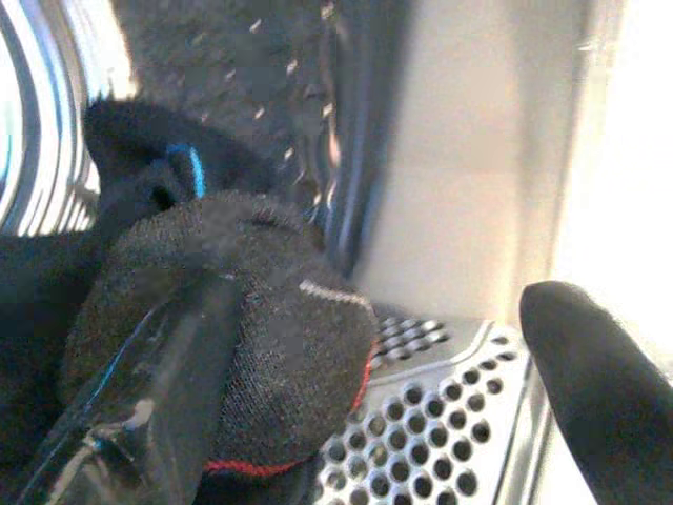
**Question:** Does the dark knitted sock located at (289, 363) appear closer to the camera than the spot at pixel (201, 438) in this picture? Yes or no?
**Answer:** No

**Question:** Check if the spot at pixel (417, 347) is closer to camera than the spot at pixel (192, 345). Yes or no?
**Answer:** No

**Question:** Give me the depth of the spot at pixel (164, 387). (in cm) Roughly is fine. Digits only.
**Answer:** 6

